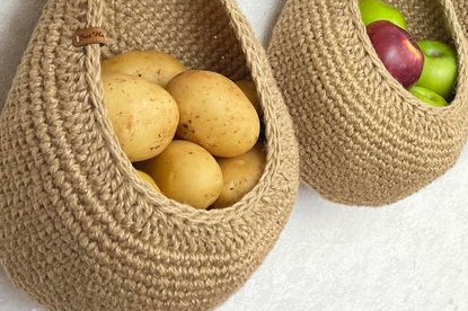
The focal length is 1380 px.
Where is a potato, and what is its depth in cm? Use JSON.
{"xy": [214, 113], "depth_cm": 119.4}
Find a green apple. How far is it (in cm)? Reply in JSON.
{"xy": [438, 68], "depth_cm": 142.6}
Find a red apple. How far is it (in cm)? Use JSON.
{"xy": [396, 51], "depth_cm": 135.7}
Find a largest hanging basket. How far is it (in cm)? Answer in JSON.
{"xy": [74, 141], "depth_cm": 112.2}
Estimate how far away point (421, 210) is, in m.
1.649
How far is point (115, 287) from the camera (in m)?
1.143
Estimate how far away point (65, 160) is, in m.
1.121
